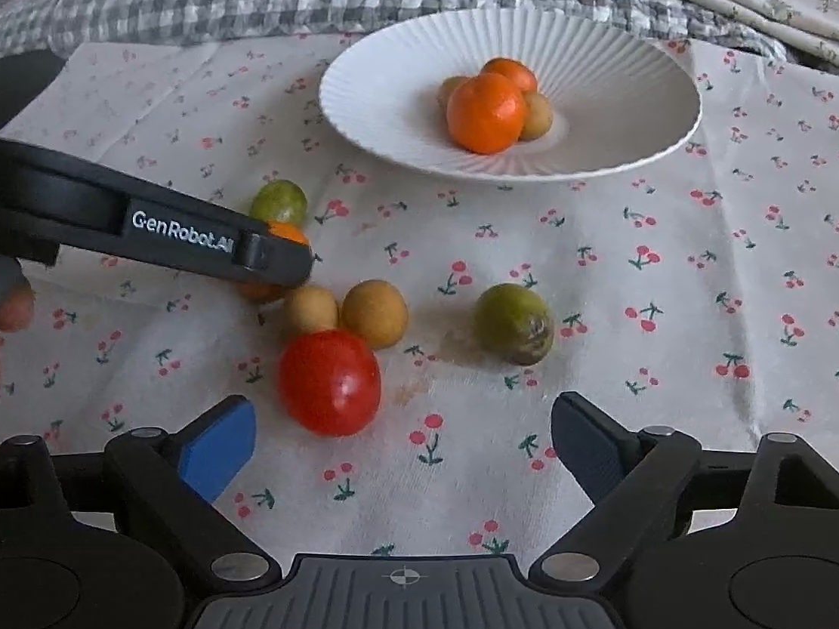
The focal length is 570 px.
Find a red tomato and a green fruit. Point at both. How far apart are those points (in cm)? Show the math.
Red tomato: at (328, 370), depth ≈ 18.2 cm
Green fruit: at (512, 319), depth ≈ 19.9 cm
Offset across the image ≈ 6.5 cm
Depth offset = 19.9 - 18.2 = 1.7 cm
Total distance = sqrt(offset across the image^2 + depth offset^2) = sqrt(6.5^2 + 1.7^2) = 6.7 cm
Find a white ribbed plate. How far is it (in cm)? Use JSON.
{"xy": [625, 104], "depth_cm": 30.2}
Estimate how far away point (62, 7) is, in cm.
51.9
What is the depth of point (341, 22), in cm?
43.4
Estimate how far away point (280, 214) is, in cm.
25.6
